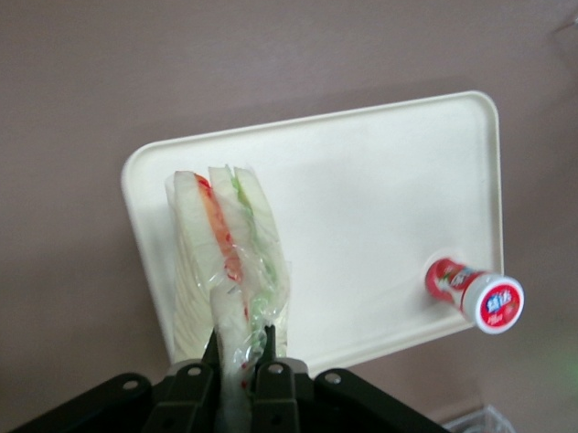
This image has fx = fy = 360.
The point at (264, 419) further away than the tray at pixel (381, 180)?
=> no
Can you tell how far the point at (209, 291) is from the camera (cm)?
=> I'd estimate 14.1 centimeters.
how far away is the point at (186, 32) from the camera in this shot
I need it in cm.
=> Around 30.6 centimeters.
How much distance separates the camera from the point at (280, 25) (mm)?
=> About 322 millimeters from the camera.
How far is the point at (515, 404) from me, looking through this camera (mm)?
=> Looks like 468 millimeters.
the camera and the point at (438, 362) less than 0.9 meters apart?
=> yes
